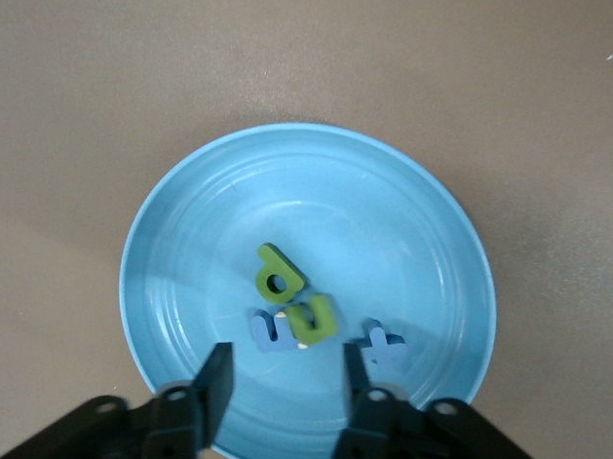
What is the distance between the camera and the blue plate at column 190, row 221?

The range from the camera to the blue plate at column 190, row 221 is 211 millimeters.

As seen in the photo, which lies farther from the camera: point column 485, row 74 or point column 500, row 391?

Of point column 485, row 74 and point column 500, row 391, the one farther from the camera is point column 500, row 391.

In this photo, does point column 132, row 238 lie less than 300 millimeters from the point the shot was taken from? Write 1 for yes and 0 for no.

1

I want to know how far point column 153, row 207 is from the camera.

Along the camera's viewing axis, point column 153, row 207 is 199 millimeters out.

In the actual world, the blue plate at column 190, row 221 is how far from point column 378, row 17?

Straight-line distance, the blue plate at column 190, row 221 to point column 378, row 17: 144 millimeters.

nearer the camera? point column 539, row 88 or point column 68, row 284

Comparing point column 539, row 88 and point column 68, row 284, the smaller distance from the camera belongs to point column 539, row 88.

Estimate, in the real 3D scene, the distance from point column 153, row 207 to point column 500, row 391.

Measured point to point, point column 153, row 207 and point column 500, row 391 are 220 millimeters apart.

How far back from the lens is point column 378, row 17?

Point column 378, row 17 appears at a camera distance of 187 millimeters.

